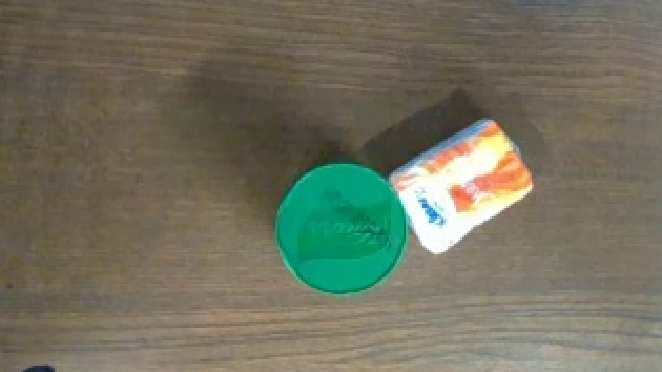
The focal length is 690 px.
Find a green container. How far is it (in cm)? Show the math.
Location: (339, 213)
Endpoints: (311, 171), (368, 286)
Size in pixels = sqrt((368 - 311)^2 + (286 - 171)^2) = 128 px
Actual size: about 6.4 cm
Distance = focal length * actual size / size in pixels = 690 * 6.4 / 128 = 34.5 cm
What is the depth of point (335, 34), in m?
0.427
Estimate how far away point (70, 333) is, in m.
0.398
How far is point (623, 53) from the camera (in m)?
0.454
